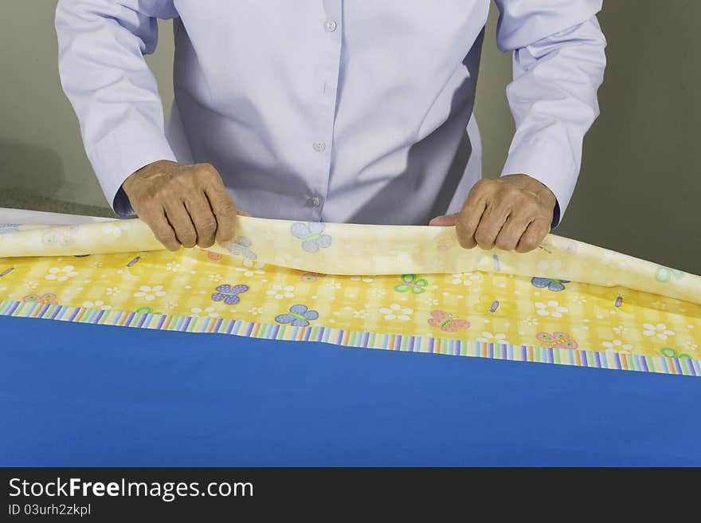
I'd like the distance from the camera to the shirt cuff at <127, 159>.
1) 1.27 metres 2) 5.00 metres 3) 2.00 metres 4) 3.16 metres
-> 1)
